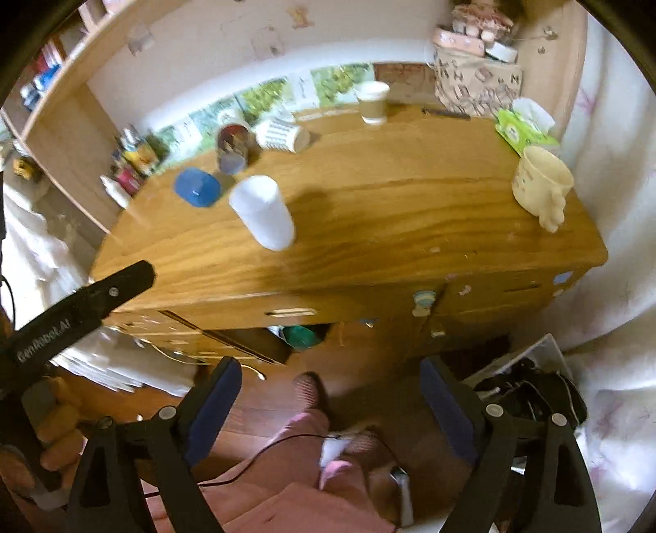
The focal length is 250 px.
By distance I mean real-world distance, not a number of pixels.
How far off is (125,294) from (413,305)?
0.362 metres

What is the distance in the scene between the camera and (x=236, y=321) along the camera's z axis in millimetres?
448

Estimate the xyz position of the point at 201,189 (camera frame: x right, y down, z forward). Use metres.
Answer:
(-0.229, -0.175, 0.378)

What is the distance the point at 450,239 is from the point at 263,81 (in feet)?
1.944

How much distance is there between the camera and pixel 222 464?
0.862 meters

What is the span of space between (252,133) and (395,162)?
0.373 metres

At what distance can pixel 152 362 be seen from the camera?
2.508 ft

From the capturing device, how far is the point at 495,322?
0.550 meters

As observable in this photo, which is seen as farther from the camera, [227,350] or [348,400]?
[348,400]

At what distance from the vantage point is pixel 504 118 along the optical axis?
1.091ft

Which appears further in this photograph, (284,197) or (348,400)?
(348,400)

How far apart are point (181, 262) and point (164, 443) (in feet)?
1.284

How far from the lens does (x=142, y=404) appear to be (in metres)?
1.044

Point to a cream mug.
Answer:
[541, 185]

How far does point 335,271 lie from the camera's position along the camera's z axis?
308 millimetres

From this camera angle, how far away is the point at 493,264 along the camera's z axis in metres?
0.272

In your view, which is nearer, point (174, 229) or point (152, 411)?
point (174, 229)

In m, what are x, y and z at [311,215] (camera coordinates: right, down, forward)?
(-0.030, -0.108, 0.356)
